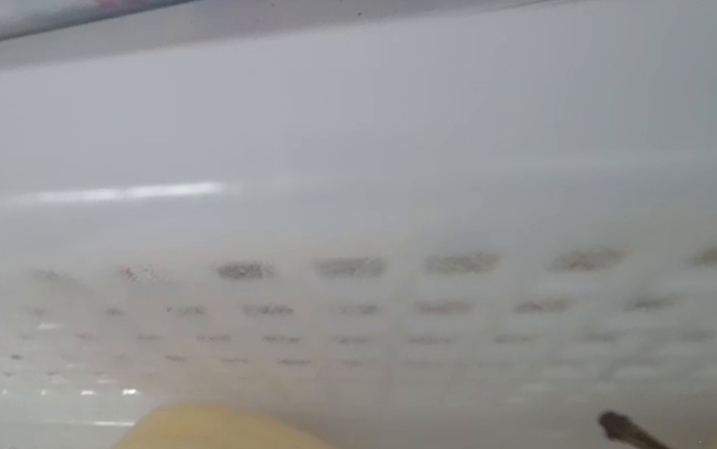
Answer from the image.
Depth-wise, the spot at pixel <114, 2> or the spot at pixel <44, 135>: which comes first?
Answer: spot at pixel <44, 135>
Next: the spot at pixel <538, 445> or the spot at pixel <279, 127>, which is closer to the camera?
Answer: spot at pixel <279, 127>
In this picture, how far from the camera is the spot at pixel <459, 98> in inches? Digits only.
Answer: 2.1
Give me the difference in range between the spot at pixel <65, 2> and the spot at pixel <66, 101>, the first being farther. I need it in inches. Digits only.
Answer: 4.5
Estimate, in the real 3D scene, the distance from the spot at pixel <459, 98> to the spot at pixel <44, 135>. I need it in inches. Digits only.
Answer: 1.6
Please estimate how far the spot at pixel <538, 445> lies from the spot at pixel <65, 2>. I need it in inches. Digits only.
Answer: 6.9
